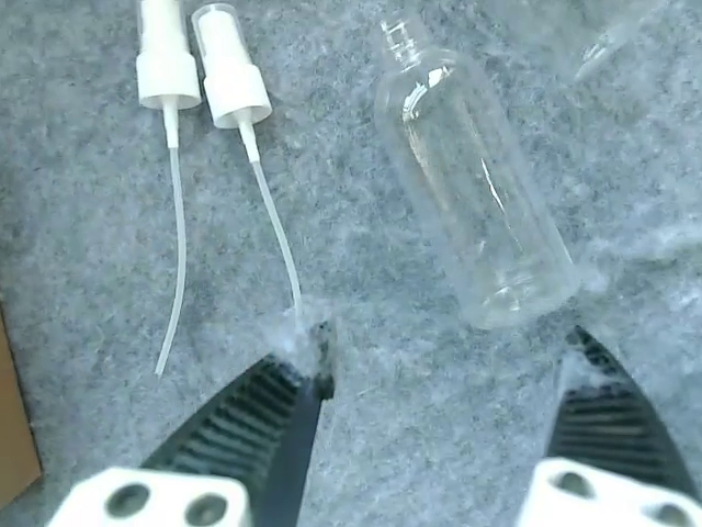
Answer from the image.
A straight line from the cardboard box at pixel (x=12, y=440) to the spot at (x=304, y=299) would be 14.5 centimetres long.
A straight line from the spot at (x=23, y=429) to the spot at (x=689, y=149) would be 30.3 centimetres long.
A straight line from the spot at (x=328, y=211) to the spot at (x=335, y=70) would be 5.5 centimetres long.
